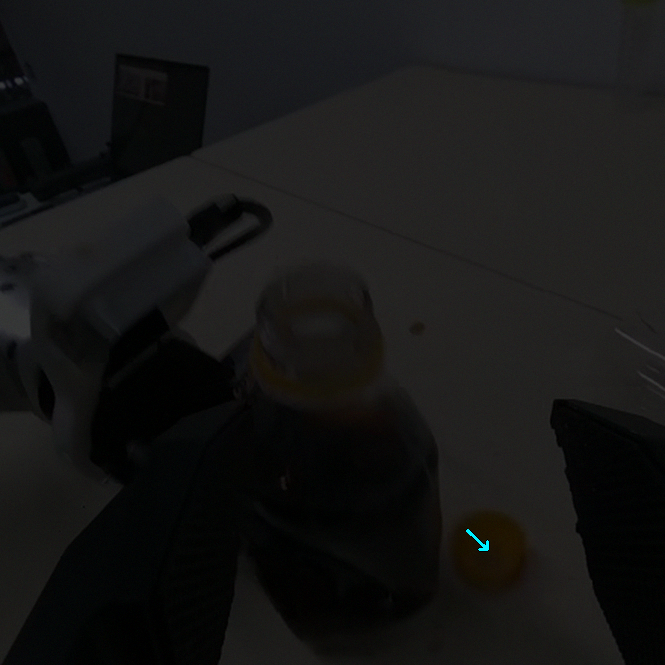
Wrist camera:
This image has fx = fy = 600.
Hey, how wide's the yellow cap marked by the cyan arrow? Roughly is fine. Probably around 3 centimetres.
